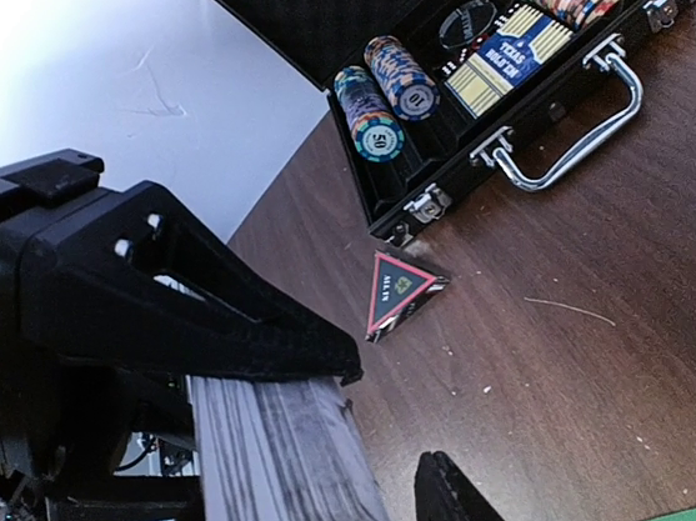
How much should the claw move across and up or down to aim at the open black chip case at [510, 88]? No need to be exact. Answer: 12 cm right, then 8 cm up
Find the left/right offset of the small triangular marker at [404, 290] relative to the tips of the gripper. No need to be exact. Answer: 5 cm right
how far do the fingers have to go forward to get to the open black chip case at [510, 88]
No need to be exact. Answer: 20 cm
Compute the distance along the gripper's forward axis from the finger tips to the small triangular marker at [404, 290]. No need to be exact. Answer: 18 cm
